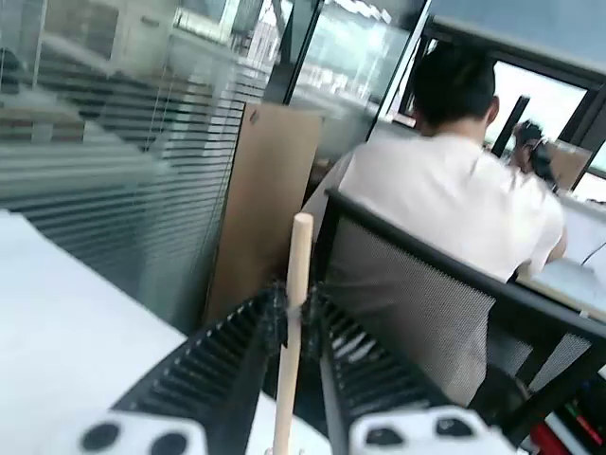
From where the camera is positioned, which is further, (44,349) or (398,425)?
(44,349)

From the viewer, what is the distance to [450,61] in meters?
0.893

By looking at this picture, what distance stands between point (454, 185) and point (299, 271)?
725 mm

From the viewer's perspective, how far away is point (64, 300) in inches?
22.10

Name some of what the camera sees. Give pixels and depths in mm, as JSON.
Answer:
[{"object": "wooden chopstick", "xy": [300, 247], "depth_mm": 128}]

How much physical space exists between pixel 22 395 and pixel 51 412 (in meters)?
0.035

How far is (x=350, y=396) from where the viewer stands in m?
0.088

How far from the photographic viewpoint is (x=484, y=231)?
784 mm

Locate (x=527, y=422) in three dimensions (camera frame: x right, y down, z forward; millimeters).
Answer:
(346, 311, 685)

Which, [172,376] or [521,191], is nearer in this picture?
[172,376]

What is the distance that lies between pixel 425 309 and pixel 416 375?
65.2 centimetres

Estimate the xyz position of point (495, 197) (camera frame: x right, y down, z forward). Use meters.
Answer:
(0.340, -0.056, 0.790)

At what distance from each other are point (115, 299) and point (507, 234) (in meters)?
0.669

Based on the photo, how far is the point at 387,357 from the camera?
0.100 metres

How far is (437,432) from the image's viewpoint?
76 mm

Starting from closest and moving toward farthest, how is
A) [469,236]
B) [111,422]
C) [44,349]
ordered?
1. [111,422]
2. [44,349]
3. [469,236]

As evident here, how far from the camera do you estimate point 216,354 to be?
10.0cm

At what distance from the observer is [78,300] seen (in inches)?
22.38
